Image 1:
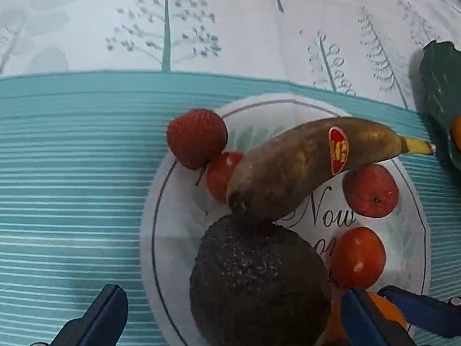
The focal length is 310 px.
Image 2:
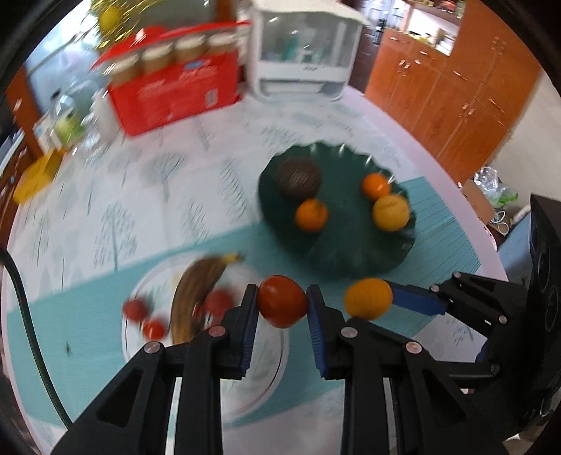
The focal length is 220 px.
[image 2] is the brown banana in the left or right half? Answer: left
